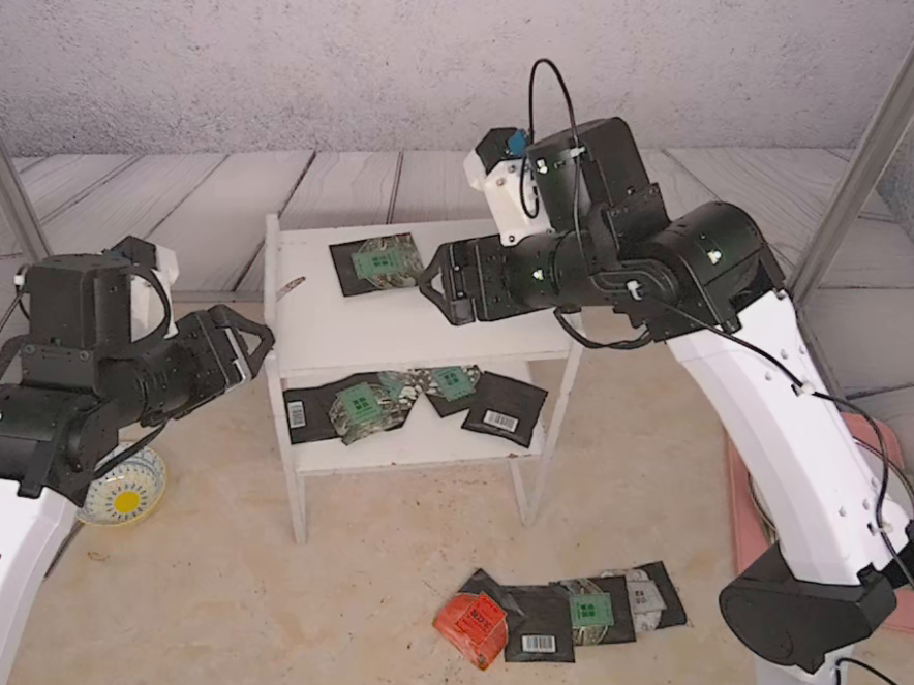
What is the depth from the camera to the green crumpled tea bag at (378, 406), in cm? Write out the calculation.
Actual size ≈ 10.8 cm
Edges: (335, 424), (420, 387)
Size in pixels = √((420 - 335)² + (424 - 387)²) = 93 px
Focal length ≈ 780 px
Distance from the camera = focal length · actual size / size in pixels = 780 · 10.8 / 93 = 90.6 cm
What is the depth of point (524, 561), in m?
0.956
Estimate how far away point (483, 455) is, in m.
0.854
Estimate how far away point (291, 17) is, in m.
0.943
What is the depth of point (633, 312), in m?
0.486
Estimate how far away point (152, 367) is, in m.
0.575
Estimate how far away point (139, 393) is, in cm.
56.0
